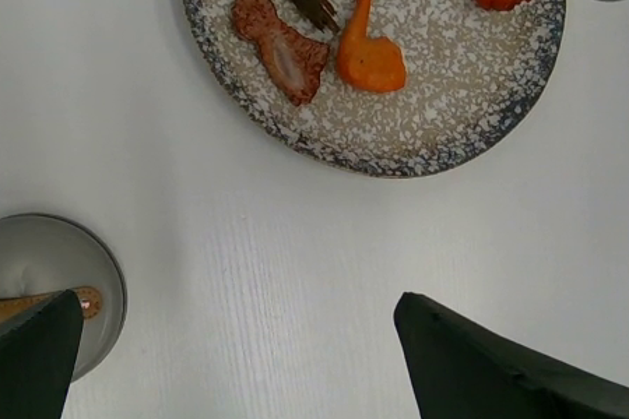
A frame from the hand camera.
Operator: If the arm picks up objects in order from the left of the image to the right, which does it grab first, the food near <295, 60> or the disc near <34, 253>?
A. the disc
B. the food
Robot: A
Operator: Suppose the food near <295, 60> gets towed away from the disc near <34, 253>. Which side of the food near <295, 60> is at the front, left or right?
A. right
B. left
Robot: A
Operator: If the robot shifts sideways to the camera's right, does it go away from or toward the speckled plate near <478, 64>?
A. toward
B. away from
Robot: A
Operator: If you swept your gaze across the photo from one side edge to the other, which edge, left or right, should you start from to reach the speckled plate near <478, 64> as early as possible?
A. right
B. left
Robot: A
